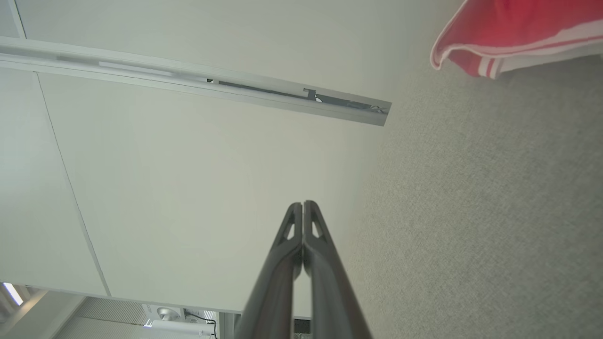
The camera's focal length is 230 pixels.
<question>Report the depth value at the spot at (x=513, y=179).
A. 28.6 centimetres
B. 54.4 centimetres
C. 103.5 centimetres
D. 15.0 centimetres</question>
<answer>D</answer>
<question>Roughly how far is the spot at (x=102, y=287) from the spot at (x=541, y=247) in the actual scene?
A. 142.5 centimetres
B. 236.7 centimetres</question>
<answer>A</answer>
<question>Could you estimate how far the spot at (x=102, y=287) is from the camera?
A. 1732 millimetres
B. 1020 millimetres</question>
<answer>B</answer>
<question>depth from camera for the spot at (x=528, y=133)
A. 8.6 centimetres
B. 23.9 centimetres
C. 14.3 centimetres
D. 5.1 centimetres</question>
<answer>C</answer>
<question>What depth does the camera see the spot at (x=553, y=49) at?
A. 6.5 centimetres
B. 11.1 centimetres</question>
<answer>B</answer>
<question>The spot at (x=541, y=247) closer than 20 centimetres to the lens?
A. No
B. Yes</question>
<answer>B</answer>
